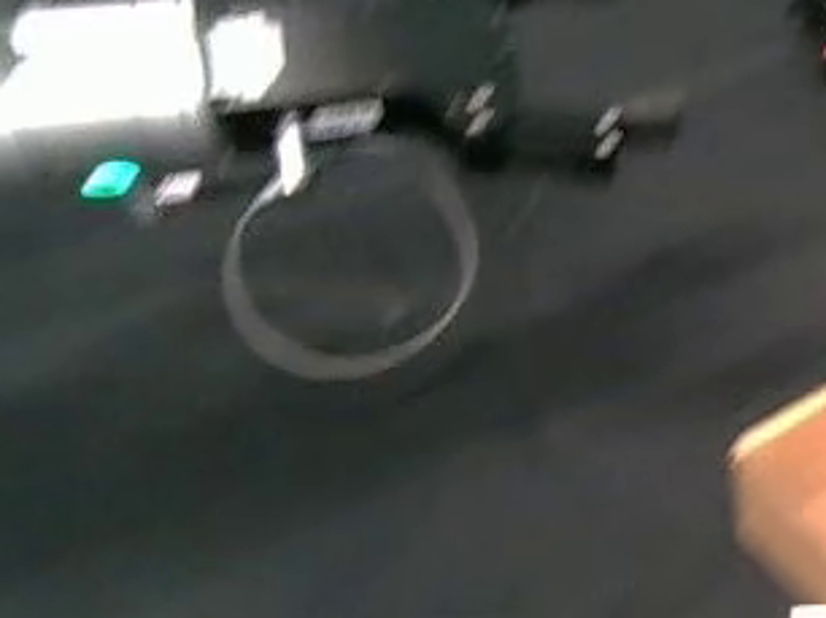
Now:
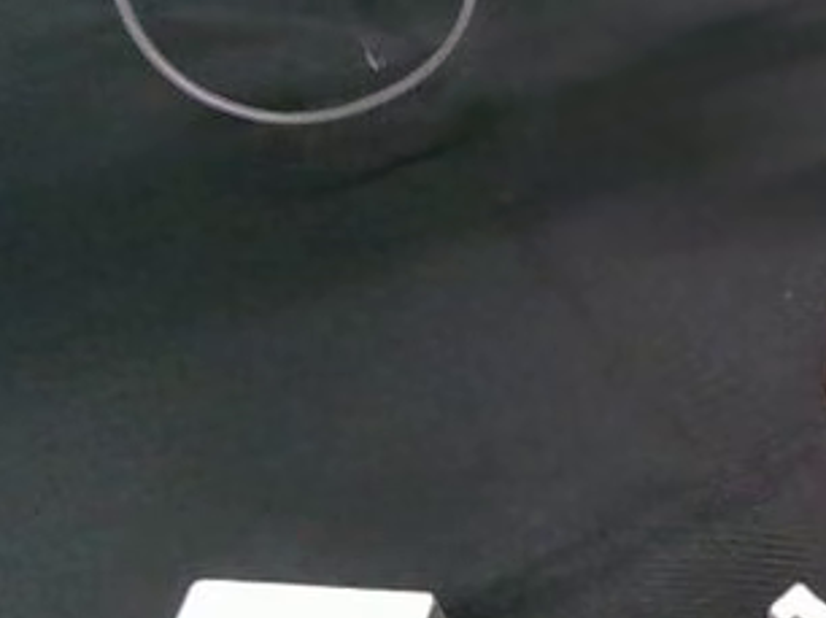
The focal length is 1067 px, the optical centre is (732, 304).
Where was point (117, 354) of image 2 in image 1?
[242, 546]
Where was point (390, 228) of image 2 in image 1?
[423, 437]
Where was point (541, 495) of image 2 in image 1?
[548, 613]
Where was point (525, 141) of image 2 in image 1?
[513, 364]
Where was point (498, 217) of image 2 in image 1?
[499, 422]
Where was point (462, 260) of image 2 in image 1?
[478, 455]
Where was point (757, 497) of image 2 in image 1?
[694, 600]
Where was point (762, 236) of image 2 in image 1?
[687, 418]
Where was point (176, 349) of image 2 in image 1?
[283, 538]
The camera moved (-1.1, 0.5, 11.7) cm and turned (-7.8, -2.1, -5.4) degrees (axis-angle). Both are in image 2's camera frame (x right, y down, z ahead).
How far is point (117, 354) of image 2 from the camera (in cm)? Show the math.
Match in image 1: (242, 546)
Lens distortion: small
With the camera's turn undone = (242, 546) rotated by (7.8, 2.1, 5.4) degrees = (284, 351)
Parallax in x = 284 - 117 = 167 px
Pixels from centre = 284 - 732 = -448 px
Depth = (focal length * move right - pixels from centre * move ahead) / parallax = (1067 * (-1.1) - (-448) * 11.7) / 167 = (-1173.7 - (-5241.6)) / 167 = 4067.9 / 167 = 24.4 cm
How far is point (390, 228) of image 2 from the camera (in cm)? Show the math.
Match in image 1: (423, 437)
Lens distortion: small
With the camera's turn undone = (423, 437) rotated by (7.8, 2.1, 5.4) degrees = (462, 263)
Parallax in x = 462 - 390 = 72 px
Pixels from centre = 462 - 732 = -270 px
Depth = (focal length * move right - pixels from centre * move ahead) / parallax = (1067 * (-1.1) - (-270) * 11.7) / 72 = (-1173.7 - (-3159)) / 72 = 1985.3 / 72 = 27.6 cm
